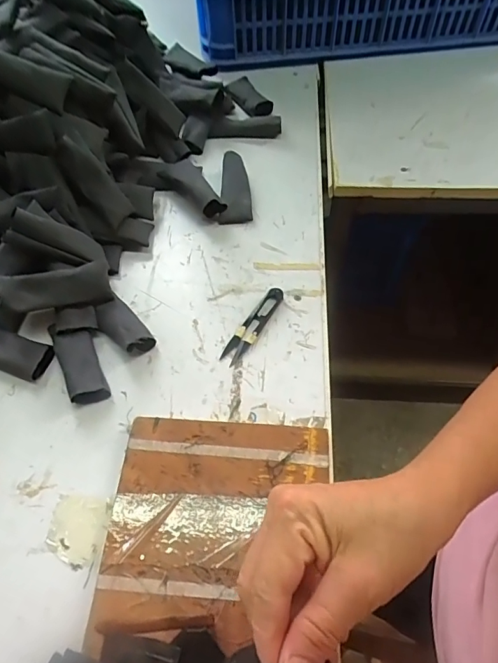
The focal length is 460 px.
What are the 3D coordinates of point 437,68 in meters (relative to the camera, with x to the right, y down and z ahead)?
(0.320, -0.447, 0.778)

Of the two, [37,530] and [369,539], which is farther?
[37,530]

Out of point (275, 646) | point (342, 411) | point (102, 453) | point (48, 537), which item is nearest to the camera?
point (275, 646)

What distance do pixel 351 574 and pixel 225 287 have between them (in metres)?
0.358

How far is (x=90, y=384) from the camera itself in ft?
1.425

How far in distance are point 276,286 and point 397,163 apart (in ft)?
0.868

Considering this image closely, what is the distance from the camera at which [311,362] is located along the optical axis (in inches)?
18.20

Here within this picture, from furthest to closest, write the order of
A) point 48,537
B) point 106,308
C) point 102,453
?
point 106,308
point 102,453
point 48,537

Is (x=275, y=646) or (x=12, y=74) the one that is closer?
(x=275, y=646)

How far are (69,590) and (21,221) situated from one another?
34.1cm

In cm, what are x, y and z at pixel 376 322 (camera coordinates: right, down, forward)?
(28.2, -1.9, 101.1)

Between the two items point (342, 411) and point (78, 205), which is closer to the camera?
point (78, 205)

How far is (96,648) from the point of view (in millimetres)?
322

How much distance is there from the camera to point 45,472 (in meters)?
0.408

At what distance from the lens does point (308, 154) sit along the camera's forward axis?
2.097 ft

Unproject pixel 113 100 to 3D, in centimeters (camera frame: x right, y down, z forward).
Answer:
(-15.6, -26.5, 52.6)

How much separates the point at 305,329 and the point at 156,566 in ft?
0.855

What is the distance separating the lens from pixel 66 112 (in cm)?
53.2

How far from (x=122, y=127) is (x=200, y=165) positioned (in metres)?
0.113

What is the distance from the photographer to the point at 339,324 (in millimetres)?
1029

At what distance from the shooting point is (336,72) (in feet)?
2.490

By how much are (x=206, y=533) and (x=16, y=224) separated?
348 mm

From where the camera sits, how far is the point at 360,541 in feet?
0.672
